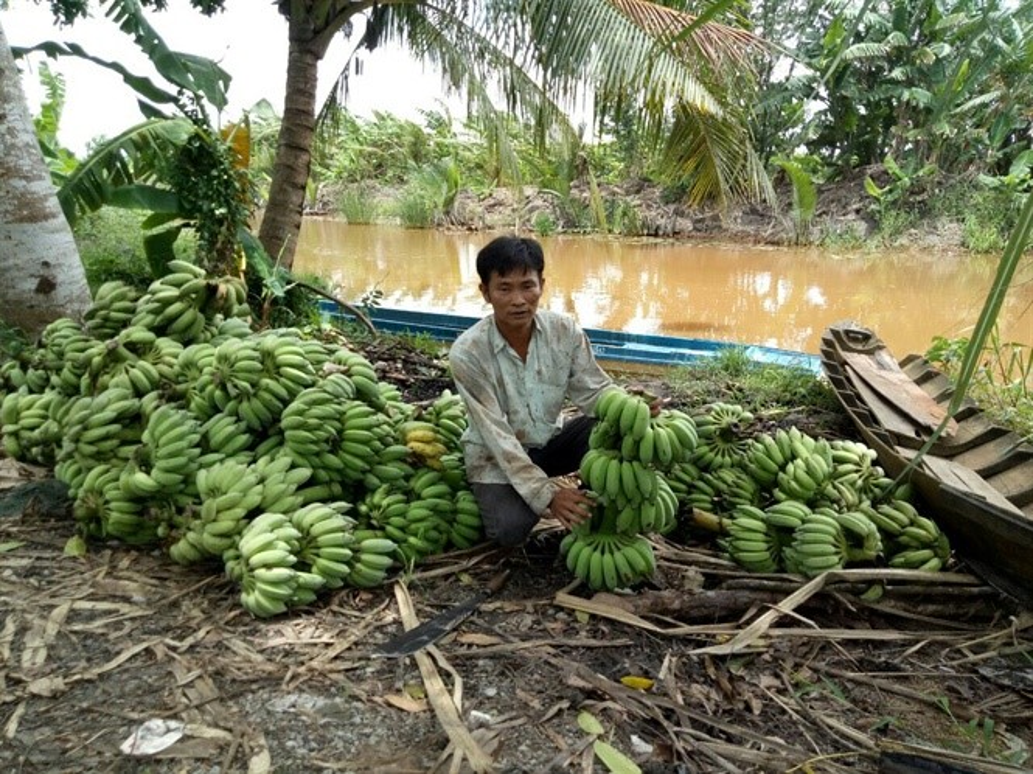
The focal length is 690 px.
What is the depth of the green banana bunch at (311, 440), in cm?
277.1
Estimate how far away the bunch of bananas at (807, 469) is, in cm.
292.8
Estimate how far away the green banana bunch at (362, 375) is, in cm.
309.4
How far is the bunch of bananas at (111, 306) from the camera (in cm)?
339.8
